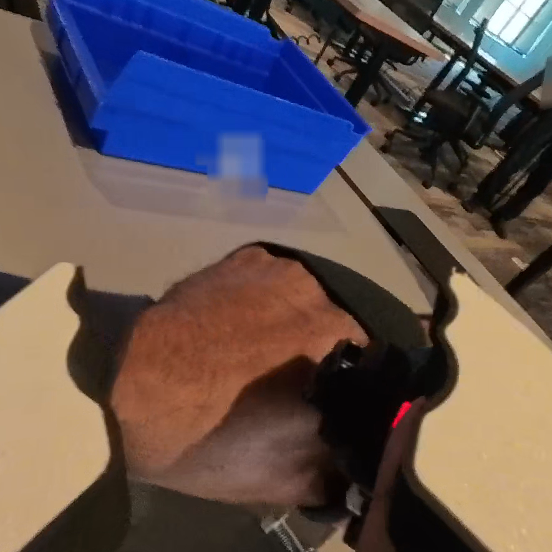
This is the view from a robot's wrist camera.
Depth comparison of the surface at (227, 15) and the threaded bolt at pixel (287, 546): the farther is the surface at (227, 15).
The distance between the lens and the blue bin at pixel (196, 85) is 42 cm.
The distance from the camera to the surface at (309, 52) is 468 cm.
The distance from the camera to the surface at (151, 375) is 15 cm.
